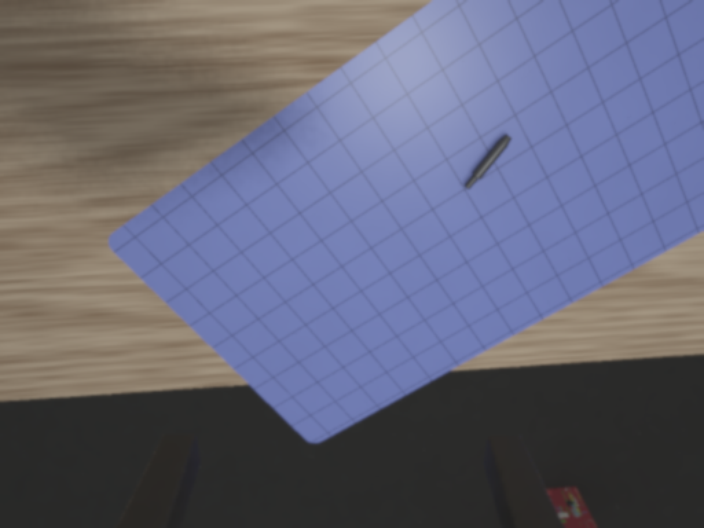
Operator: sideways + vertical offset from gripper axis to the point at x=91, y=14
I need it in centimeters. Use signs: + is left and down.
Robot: 16, -8
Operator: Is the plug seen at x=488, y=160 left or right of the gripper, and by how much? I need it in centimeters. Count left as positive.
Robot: -10
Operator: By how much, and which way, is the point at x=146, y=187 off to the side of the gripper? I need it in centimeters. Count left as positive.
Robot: 14
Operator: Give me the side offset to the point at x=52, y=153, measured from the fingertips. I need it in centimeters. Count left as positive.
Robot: 20
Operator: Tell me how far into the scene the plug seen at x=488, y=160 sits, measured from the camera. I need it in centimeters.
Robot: 38
